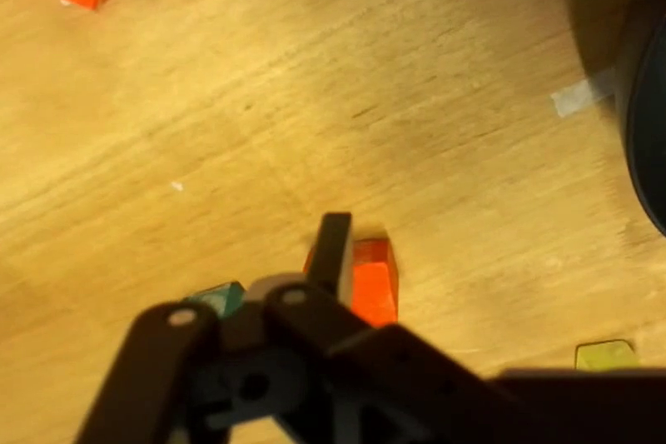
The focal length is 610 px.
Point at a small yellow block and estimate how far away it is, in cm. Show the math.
Location: (598, 356)
Edges: (575, 359), (635, 352)
Size in pixels = √((635 − 575)² + (359 − 352)²) = 60 px
Physical size ≈ 3.4 cm
Depth = focal length × physical size ÷ size in pixels = 610 × 3.4 ÷ 60 = 34.6 cm
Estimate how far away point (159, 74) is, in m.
0.24
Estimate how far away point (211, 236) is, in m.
0.29
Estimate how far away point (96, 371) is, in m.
0.35
